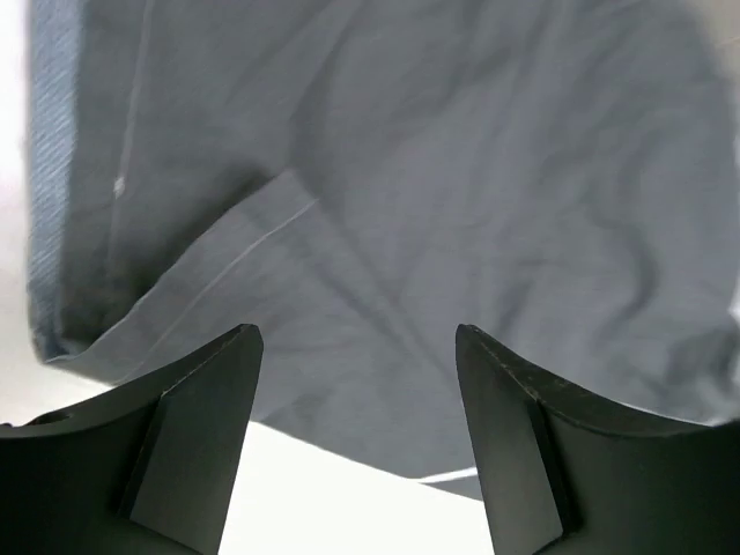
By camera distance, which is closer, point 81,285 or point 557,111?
point 81,285

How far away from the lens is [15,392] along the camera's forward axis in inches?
7.56

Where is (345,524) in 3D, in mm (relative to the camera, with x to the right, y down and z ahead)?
(-17, 150, 280)

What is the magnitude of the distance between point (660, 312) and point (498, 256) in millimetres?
186

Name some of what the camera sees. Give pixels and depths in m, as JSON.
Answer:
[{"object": "grey placemat", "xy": [439, 197], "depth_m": 0.258}]

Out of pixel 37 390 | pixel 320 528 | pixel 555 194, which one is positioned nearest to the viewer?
pixel 37 390

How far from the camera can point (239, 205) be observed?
0.214m

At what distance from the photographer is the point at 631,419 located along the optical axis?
0.230 ft

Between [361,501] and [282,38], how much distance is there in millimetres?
262

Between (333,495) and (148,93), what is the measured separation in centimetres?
23.5

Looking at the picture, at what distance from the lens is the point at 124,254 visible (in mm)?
199

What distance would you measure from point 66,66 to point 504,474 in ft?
0.696

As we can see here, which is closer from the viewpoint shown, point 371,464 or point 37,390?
point 37,390

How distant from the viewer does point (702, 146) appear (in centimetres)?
36.2

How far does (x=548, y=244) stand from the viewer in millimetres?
300

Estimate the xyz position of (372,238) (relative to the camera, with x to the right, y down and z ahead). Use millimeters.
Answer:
(0, -25, 246)

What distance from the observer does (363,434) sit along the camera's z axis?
10.69 inches

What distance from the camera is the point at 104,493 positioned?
64 millimetres
